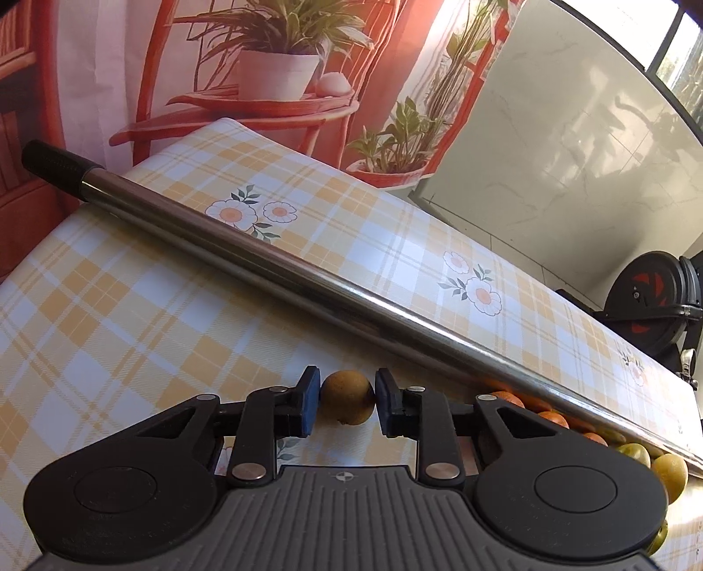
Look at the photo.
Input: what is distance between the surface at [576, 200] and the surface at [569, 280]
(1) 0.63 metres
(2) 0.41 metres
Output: (2)
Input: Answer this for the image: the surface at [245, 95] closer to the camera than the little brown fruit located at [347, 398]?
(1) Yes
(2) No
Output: (2)
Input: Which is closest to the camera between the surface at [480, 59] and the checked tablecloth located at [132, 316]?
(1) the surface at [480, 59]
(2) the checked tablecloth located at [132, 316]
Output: (2)
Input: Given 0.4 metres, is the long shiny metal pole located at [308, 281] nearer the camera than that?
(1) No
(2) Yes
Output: (2)
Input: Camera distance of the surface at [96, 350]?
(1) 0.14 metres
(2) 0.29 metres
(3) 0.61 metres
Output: (1)
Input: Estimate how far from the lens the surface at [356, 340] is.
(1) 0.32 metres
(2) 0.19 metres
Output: (2)
